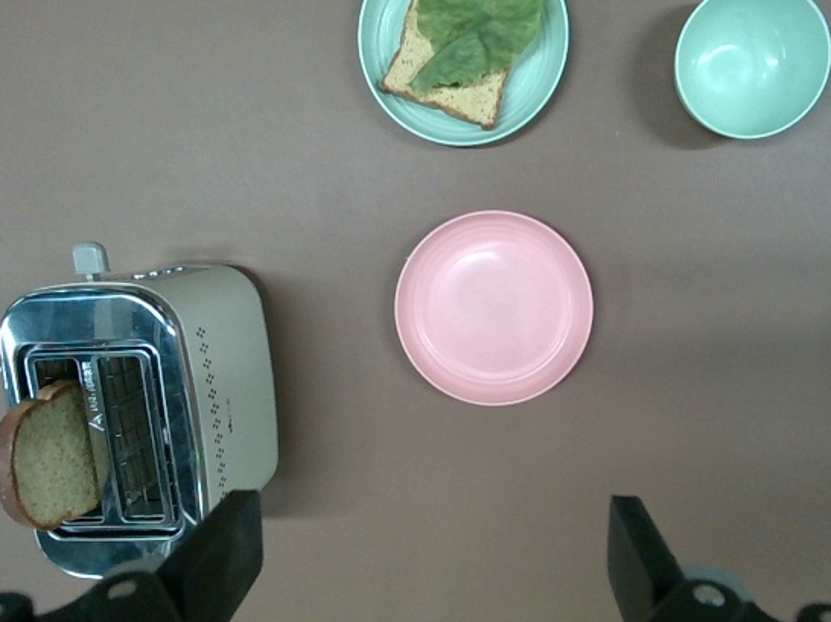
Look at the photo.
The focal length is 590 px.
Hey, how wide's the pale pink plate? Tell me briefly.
I'd estimate 203 mm.
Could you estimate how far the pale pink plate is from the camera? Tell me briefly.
Around 616 mm.
